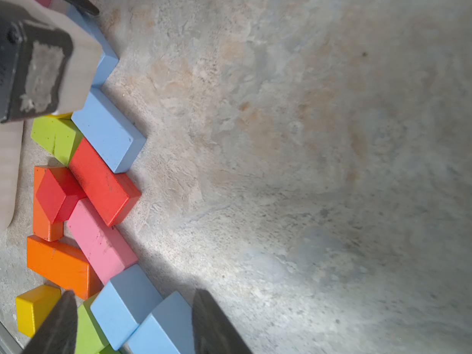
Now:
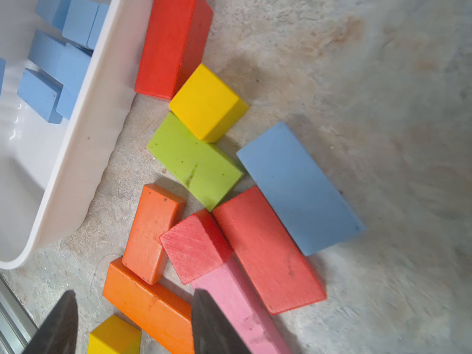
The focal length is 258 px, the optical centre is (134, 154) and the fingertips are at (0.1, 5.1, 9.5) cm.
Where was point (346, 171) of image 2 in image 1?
[133, 108]
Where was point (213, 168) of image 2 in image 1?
[62, 135]
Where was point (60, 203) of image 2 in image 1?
out of view
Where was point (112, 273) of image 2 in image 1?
[29, 245]
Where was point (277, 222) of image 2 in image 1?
[97, 156]
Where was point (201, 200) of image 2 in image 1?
[61, 161]
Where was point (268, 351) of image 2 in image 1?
[111, 255]
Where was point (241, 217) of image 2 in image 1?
[81, 162]
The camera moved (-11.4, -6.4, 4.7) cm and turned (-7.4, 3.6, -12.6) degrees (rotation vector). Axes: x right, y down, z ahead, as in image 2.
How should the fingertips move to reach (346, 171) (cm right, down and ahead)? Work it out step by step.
Match in image 1: (133, 108)
Lens distortion: small
Without the rotation = (133, 108) rotated by (7.4, -3.6, 12.6) degrees = (131, 72)
Disparity in x = 131 − 346 = -215 px
Pixels from centre = 131 − 134 = -3 px
Depth = (focal length × move right − pixels from centre × move ahead) ÷ disparity = (258 × (-11.4) − (-3) × 4.7) ÷ (-215) = (-2941.2 − (-14.1)) ÷ (-215) = -2927.1 ÷ (-215) = 13.6 cm
Right of the camera = (x − centre x) × depth ÷ focal length = (346 − 134) × 13.6 ÷ 258 = 11.2 cm
Down from the camera = (y − centre y) × depth ÷ focal length = (171 − 154) × 13.6 ÷ 258 = 0.9 cm
Offset = (right, down, depth) − fingertips = (11.2, 0.9, 13.6) − (0.1, 5.1, 9.5) = (11.1, -4.2, 4.1) cm
Between the fingers? no
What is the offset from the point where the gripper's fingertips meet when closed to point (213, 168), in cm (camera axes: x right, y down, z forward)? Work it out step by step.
Match in image 1: (62, 135)
Lens distortion: small
Without the rotation = (62, 135) rotated by (7.4, -3.6, 12.6) degrees = (52, 83)
Disparity in x = 52 − 213 = -161 px
Pixels from centre = 52 − 134 = -82 px
Depth = (focal length × move right − pixels from centre × move ahead) ÷ disparity = (258 × (-11.4) − (-82) × 4.7) ÷ (-161) = (-2941.2 − (-385.4)) ÷ (-161) = -2555.8 ÷ (-161) = 15.9 cm
Right of the camera = (x − centre x) × depth ÷ focal length = (213 − 134) × 15.9 ÷ 258 = 4.9 cm
Down from the camera = (y − centre y) × depth ÷ focal length = (168 − 154) × 15.9 ÷ 258 = 0.9 cm
Offset = (right, down, depth) − fingertips = (4.9, 0.9, 15.9) − (0.1, 5.1, 9.5) = (4.8, -4.2, 6.4) cm
Between the fingers? no
